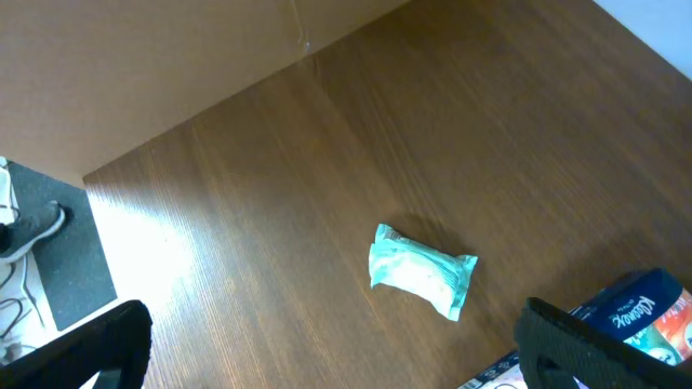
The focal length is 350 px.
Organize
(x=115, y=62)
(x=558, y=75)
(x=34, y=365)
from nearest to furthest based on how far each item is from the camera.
(x=34, y=365), (x=115, y=62), (x=558, y=75)

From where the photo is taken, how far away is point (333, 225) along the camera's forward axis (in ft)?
1.497

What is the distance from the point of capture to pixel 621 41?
1.654 feet

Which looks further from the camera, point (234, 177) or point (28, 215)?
point (28, 215)

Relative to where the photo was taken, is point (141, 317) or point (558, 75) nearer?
point (141, 317)

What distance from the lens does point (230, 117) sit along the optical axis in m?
0.531

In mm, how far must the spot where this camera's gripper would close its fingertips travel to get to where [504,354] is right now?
42

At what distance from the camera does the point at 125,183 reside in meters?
0.512

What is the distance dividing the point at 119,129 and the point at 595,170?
0.635 metres

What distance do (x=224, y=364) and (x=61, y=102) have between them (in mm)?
363

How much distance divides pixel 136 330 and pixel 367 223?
0.379 metres

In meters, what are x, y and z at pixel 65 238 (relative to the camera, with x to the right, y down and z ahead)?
(-1.162, 0.177, 1.434)

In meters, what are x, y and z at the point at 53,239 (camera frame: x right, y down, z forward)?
(-1.214, 0.182, 1.437)

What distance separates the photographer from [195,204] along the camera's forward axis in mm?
488

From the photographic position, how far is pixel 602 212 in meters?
0.425

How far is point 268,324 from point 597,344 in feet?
1.331

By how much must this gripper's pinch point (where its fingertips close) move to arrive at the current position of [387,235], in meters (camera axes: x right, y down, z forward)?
(0.051, 0.015, 0.338)

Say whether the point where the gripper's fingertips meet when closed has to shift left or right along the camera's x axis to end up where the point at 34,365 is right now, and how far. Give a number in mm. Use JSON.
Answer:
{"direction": "left", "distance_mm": 52}

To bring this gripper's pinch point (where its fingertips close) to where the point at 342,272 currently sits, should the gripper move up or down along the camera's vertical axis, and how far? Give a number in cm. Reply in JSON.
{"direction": "down", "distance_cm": 6.2}

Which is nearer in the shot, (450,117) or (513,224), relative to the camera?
(513,224)

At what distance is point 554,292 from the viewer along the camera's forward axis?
1.313ft

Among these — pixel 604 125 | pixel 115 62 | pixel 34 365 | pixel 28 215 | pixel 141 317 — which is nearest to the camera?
pixel 34 365

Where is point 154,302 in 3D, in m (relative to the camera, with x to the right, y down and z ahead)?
(-0.247, 0.137, 0.447)

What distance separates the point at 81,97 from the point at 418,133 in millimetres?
425

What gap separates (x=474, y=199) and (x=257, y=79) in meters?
0.365

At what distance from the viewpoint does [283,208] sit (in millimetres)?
472

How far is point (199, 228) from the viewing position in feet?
1.559
